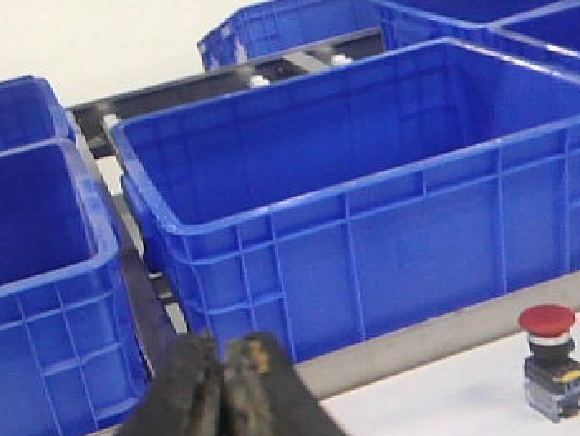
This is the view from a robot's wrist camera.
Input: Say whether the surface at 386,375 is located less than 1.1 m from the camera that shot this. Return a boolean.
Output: True
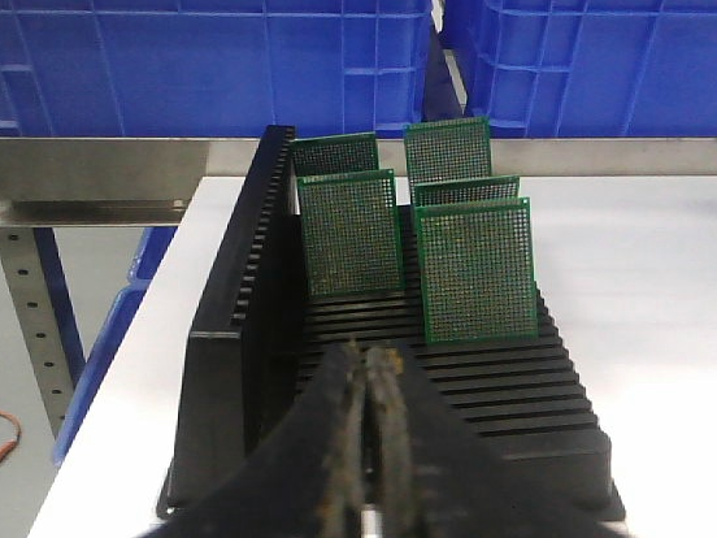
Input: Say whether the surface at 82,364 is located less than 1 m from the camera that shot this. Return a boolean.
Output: True
